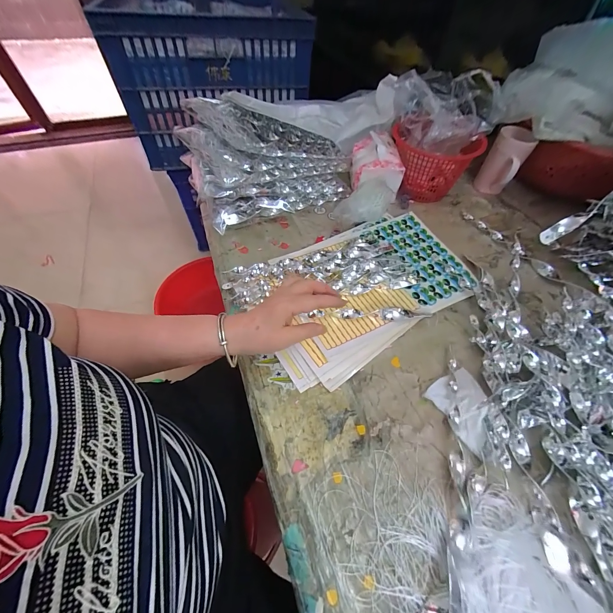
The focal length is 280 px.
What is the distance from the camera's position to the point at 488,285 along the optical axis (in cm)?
50.2

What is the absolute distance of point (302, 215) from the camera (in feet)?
2.03

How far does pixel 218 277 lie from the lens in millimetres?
512

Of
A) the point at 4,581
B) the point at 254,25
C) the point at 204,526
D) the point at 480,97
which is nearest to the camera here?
the point at 4,581

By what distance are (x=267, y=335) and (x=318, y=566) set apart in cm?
24.1

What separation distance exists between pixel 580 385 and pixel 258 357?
16.75 inches

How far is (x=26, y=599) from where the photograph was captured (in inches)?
5.66

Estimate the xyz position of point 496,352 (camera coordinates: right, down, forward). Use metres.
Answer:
(0.269, 0.065, 0.400)

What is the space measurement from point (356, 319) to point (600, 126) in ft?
2.15

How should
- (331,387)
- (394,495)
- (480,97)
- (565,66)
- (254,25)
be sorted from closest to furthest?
1. (394,495)
2. (331,387)
3. (480,97)
4. (565,66)
5. (254,25)

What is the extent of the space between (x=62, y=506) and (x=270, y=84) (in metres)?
1.25

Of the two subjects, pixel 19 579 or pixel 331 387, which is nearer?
pixel 19 579

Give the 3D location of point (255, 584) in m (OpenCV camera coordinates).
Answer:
(-0.067, 0.366, 0.372)

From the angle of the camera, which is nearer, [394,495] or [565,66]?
[394,495]

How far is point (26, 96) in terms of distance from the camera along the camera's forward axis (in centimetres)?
186.4

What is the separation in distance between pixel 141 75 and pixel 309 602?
1231 mm

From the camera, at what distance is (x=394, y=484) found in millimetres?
333

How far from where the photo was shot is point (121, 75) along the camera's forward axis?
83.6 cm

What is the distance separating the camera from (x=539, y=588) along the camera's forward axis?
27.6 centimetres

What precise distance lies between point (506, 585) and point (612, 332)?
0.35m

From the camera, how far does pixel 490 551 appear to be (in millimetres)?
291

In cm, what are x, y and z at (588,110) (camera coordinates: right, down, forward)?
(57.2, -39.6, 57.1)
